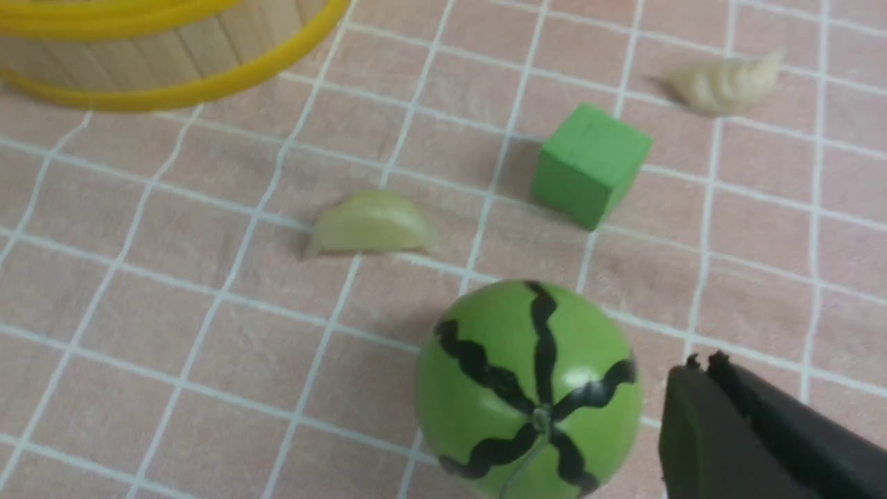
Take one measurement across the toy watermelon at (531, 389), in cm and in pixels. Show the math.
Physical size ≈ 7.1 cm
Edges: (416, 389), (641, 389)
Apparent size = 641 - 416 = 225 px
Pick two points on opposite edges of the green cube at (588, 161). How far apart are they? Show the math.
Physical size ≈ 4.5 cm
Edges: (560, 210), (614, 118)
Apparent size = √((614 - 560)² + (210 - 118)²) = 107 px
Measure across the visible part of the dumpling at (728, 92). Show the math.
Physical size ≈ 2.6 cm
Edges: (723, 60), (732, 114)
Apparent size = √((732 - 723)² + (114 - 60)²) = 55 px
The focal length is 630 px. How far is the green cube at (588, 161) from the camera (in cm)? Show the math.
Distance = focal length · physical size / apparent size = 630 · 4.5 / 107 = 26.5 cm
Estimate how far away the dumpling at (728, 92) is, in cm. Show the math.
Distance = focal length · physical size / apparent size = 630 · 2.6 / 55 = 29.8 cm
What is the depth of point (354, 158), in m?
0.296
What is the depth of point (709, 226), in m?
0.287
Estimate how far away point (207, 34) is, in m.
0.268
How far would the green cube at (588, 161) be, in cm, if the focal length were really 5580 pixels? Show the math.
Distance = focal length · physical size / apparent size = 5580 · 4.5 / 107 = 234.7 cm
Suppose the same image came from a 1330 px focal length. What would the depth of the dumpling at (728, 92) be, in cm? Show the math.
Distance = focal length · physical size / apparent size = 1330 · 2.6 / 55 = 62.9 cm
